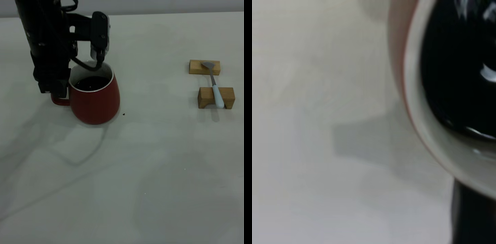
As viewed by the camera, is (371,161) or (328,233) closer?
(371,161)

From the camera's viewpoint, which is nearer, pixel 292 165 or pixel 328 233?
pixel 292 165

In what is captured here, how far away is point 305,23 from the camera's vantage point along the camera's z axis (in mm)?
168

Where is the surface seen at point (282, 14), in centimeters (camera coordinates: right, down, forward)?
(-4.8, -5.6, 16.8)

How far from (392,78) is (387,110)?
0.019 m

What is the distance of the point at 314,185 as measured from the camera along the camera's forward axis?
210mm

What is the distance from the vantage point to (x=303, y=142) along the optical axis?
198mm

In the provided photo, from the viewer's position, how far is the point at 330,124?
19.1 centimetres

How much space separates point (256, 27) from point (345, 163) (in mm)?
94

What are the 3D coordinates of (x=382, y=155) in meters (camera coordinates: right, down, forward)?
(0.005, 0.021, 0.196)

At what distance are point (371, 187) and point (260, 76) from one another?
0.096m

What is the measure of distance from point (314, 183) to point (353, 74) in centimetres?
8.0

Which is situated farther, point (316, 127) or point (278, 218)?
point (278, 218)

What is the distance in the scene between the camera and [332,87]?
0.595ft

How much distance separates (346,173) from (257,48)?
0.091 meters

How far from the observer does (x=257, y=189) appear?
21.5cm

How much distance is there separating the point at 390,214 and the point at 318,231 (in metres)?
0.054

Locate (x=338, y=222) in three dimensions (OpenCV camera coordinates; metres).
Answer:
(-0.025, 0.071, 0.221)

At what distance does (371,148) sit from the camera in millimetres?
195

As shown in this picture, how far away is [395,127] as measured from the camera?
0.187 metres

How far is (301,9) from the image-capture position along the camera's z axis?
0.544 ft
